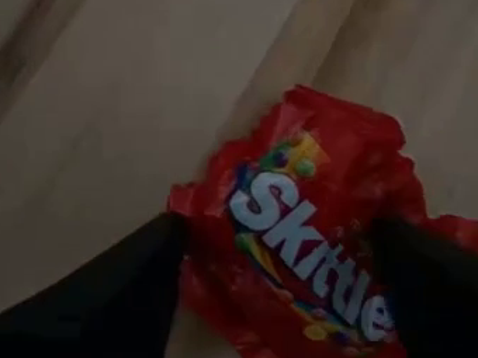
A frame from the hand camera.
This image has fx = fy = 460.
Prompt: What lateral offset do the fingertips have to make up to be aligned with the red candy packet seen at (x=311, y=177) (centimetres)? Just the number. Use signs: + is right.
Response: 0.4

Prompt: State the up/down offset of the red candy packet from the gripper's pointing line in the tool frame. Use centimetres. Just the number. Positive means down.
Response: -2.0

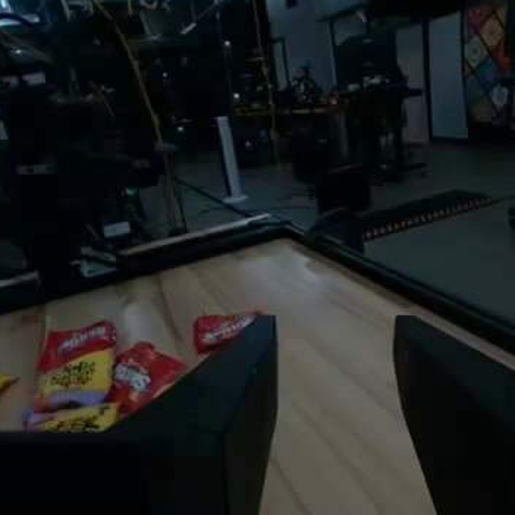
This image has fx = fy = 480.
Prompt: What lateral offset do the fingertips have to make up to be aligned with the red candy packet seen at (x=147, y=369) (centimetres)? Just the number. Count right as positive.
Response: -14.8

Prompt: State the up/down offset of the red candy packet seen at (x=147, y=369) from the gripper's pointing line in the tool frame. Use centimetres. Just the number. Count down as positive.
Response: 19.8

